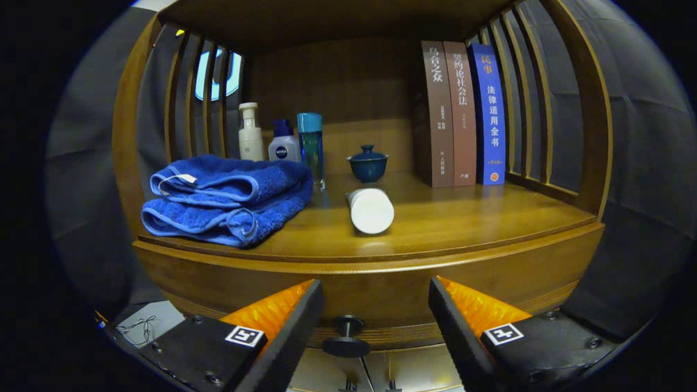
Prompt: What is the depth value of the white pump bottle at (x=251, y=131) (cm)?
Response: 36.5 cm

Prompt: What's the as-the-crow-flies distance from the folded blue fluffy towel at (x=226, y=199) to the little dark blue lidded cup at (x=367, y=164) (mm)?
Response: 236 mm

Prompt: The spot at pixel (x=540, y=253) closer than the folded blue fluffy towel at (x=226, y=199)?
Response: Yep

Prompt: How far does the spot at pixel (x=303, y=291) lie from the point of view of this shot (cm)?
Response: 12.6 cm

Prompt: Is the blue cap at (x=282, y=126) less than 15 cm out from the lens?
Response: Nope

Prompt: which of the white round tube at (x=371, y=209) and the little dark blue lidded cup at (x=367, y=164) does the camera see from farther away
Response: The little dark blue lidded cup

